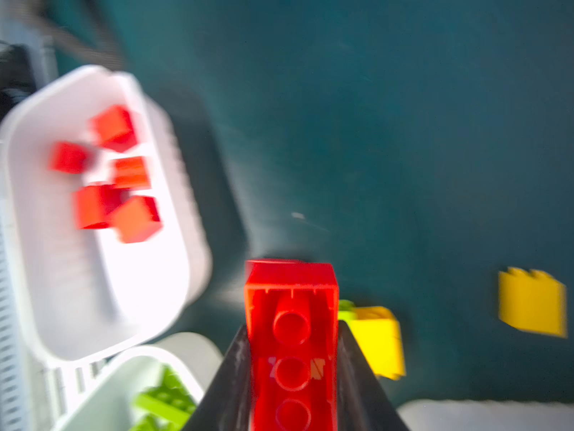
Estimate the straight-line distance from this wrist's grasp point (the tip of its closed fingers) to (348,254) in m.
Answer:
0.152

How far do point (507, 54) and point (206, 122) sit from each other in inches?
12.11

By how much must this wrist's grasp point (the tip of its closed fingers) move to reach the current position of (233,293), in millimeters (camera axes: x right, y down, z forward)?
(-55, 31, 159)

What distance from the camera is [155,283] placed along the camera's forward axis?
10.69 inches

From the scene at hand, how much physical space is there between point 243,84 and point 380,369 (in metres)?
0.289

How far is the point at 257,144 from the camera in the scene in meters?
0.259

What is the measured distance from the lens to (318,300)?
84 mm

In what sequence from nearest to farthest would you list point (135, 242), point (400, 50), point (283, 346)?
1. point (283, 346)
2. point (400, 50)
3. point (135, 242)

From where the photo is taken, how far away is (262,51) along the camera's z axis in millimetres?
263

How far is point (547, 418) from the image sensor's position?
181mm

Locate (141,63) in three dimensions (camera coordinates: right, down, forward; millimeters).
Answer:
(-184, -181, 294)

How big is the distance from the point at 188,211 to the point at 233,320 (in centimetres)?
11.4

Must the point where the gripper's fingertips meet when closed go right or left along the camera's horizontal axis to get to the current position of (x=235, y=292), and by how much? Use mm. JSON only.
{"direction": "left", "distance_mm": 53}

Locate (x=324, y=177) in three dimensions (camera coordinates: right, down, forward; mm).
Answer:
(38, -37, 244)

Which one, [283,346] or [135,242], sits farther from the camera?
[135,242]

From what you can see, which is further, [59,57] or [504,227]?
[59,57]

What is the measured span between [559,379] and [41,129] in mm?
529

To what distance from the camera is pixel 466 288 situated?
0.217m

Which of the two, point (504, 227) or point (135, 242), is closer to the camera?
point (504, 227)

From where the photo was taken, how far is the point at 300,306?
80 mm

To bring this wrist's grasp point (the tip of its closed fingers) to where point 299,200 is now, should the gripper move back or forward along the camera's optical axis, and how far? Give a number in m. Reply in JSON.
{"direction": "forward", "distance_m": 0.150}

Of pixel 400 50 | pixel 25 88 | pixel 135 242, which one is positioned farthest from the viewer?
pixel 25 88

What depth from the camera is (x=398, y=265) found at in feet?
0.746

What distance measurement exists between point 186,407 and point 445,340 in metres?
0.240

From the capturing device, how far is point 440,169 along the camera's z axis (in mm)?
224

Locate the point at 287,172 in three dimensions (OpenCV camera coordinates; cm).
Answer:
(0.0, -4.4, 25.1)

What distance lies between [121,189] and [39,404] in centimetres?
25.2
